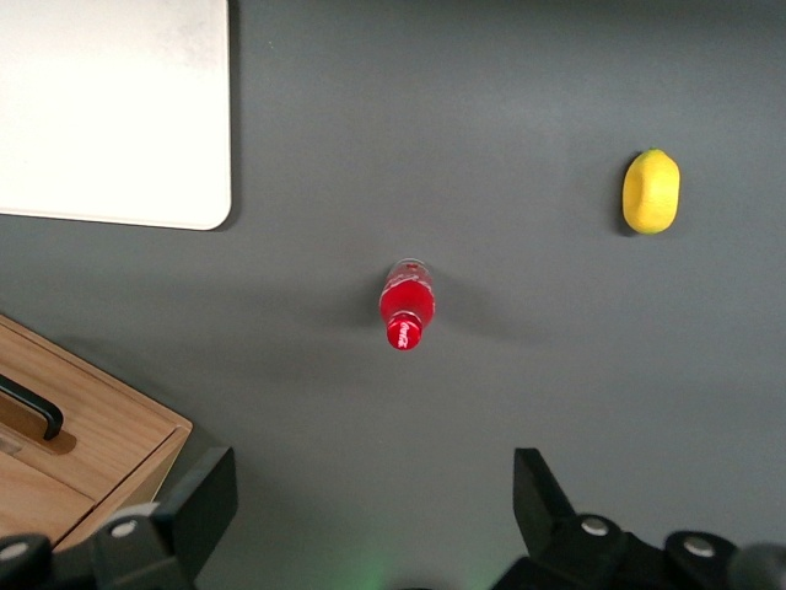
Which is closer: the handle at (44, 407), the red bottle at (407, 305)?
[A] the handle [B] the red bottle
B

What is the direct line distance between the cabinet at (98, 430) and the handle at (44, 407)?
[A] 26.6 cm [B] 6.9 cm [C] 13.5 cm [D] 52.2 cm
B

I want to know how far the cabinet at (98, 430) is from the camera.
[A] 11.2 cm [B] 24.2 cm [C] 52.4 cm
C

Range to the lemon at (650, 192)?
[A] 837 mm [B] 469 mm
B

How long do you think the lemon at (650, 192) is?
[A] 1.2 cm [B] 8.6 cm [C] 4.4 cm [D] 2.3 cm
B

